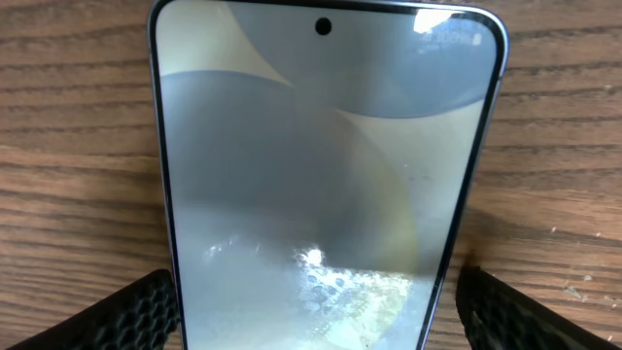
How far away does point (575, 200) sit from the point where this was shot (centimetres)? A rough figure will do. Number only.
8
what depth is point (43, 28) at
[centimetres] A rough figure will do. Number only.
7
Distance of point (498, 169) from the lens (centimetres)? A rough figure will do. Number only.
8
For this image, determine the depth of point (14, 130). [centimetres] A rough figure will do. Number only.
9
What distance is there between point (298, 39) and point (498, 169) (centimetres)? A rough figure will do. Number only.
6
How much distance separates the camera from point (298, 39) (centimetres)? A rough figure will do. Number only.
7
Work out how far point (188, 108) is from the camera's viewpoint. [centimetres] A rough figure will do. Number only.
7
What's the distance from my viewpoint to point (105, 150) (centimetres)? A rough figure will do. Number only.
9
